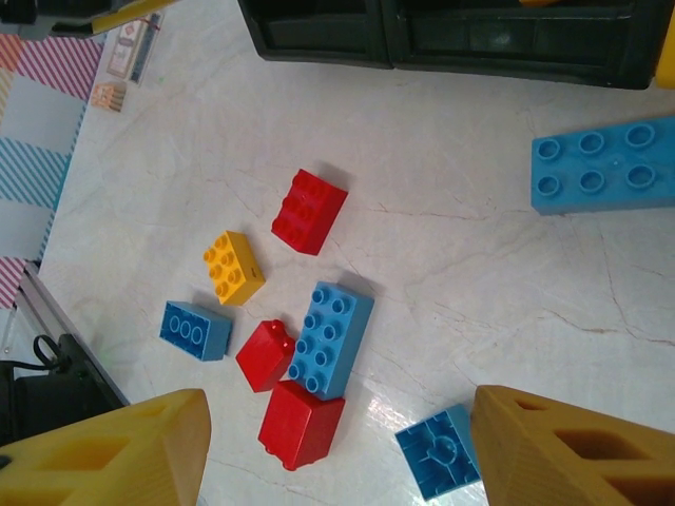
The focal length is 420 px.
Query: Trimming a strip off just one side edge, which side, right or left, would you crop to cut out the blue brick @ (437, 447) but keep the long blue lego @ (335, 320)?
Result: right
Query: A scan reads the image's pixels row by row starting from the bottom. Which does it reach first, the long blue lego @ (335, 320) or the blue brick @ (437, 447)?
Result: the blue brick
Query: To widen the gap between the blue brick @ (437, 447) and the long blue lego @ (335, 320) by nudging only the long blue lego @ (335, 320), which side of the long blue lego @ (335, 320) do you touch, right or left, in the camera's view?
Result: right
